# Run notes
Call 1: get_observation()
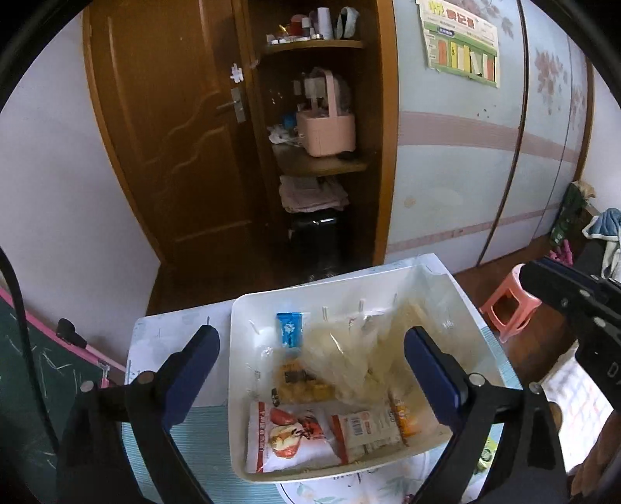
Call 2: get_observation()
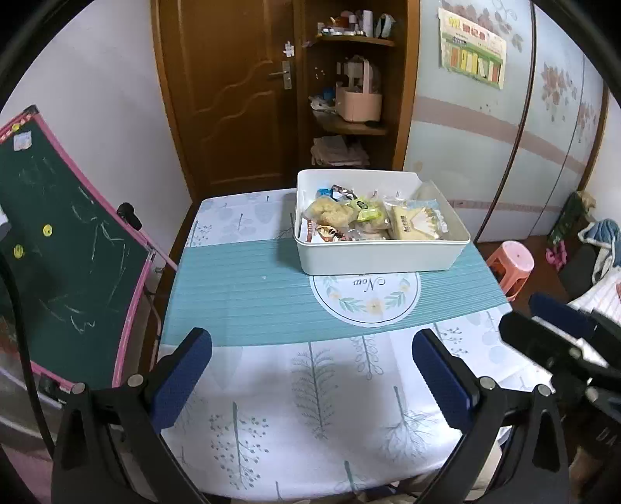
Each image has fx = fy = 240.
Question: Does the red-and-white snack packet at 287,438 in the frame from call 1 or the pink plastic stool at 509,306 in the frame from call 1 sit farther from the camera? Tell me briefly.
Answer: My answer is the pink plastic stool.

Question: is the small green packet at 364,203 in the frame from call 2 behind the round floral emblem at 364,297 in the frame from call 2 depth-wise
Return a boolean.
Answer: True

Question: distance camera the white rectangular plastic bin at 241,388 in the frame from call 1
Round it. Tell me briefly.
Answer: 25 cm from the camera.

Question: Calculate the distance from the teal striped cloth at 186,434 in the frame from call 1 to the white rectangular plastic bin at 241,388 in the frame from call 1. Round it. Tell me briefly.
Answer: About 14 cm, straight-line.

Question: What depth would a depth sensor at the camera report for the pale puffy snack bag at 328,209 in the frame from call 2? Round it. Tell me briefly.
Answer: Estimated at 44 cm.

